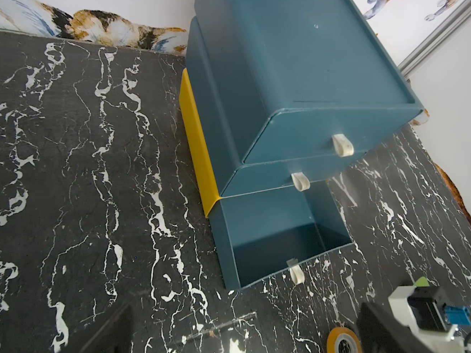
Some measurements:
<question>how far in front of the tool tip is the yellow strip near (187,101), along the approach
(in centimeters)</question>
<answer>30.2 cm</answer>
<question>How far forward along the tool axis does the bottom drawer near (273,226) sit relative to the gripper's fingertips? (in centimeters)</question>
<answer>24.3 cm</answer>
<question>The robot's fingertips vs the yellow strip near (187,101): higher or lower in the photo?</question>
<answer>Lower</answer>
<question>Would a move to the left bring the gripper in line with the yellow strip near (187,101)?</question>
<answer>Yes</answer>
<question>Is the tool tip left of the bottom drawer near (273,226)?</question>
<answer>Yes</answer>
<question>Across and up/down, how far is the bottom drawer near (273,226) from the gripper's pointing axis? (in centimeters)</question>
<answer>3.9 cm to the right, 14.5 cm down</answer>
